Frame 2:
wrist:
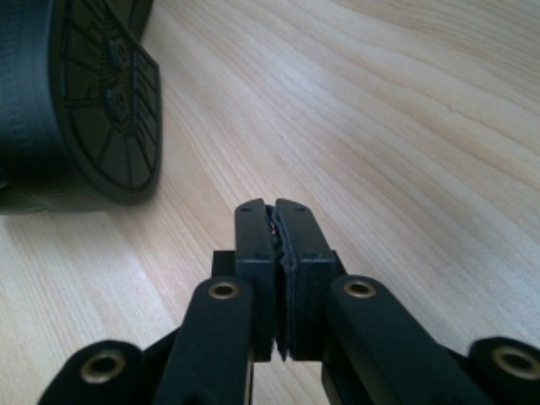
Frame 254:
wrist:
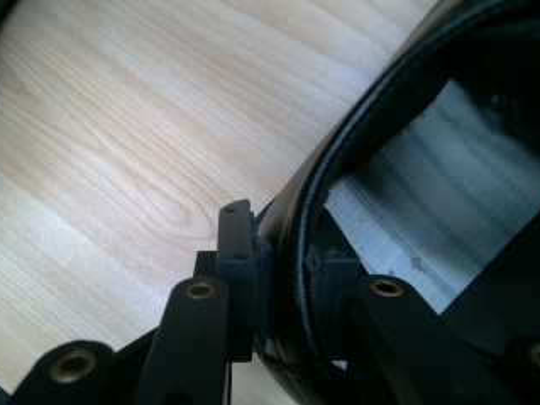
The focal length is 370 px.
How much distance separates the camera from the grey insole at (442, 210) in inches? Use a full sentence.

The depth at the grey insole at (442, 210) is 6.4 inches.

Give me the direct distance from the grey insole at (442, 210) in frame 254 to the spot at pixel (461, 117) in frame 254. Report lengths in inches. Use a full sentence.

The distance from the grey insole at (442, 210) in frame 254 to the spot at pixel (461, 117) in frame 254 is 1.6 inches.

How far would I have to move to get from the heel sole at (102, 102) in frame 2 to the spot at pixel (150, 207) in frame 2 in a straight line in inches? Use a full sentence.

The distance of the heel sole at (102, 102) in frame 2 from the spot at pixel (150, 207) in frame 2 is about 2.1 inches.

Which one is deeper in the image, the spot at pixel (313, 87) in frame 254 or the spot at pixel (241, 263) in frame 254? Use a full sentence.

Comparing how far the spot at pixel (241, 263) in frame 254 and the spot at pixel (313, 87) in frame 254 are from the camera, the farther is the spot at pixel (313, 87) in frame 254.

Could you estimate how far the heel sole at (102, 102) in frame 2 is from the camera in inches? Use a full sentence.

By my estimate, the heel sole at (102, 102) in frame 2 is 5.2 inches from the camera.

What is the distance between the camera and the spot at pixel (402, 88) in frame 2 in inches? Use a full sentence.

The spot at pixel (402, 88) in frame 2 is at a depth of 6.7 inches.

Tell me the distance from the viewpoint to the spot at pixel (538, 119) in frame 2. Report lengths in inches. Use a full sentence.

Seen from the camera, the spot at pixel (538, 119) in frame 2 lies at a depth of 6.2 inches.

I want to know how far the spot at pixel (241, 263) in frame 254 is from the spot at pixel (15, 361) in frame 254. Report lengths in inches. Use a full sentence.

The real-world distance between the spot at pixel (241, 263) in frame 254 and the spot at pixel (15, 361) in frame 254 is approximately 6.3 inches.

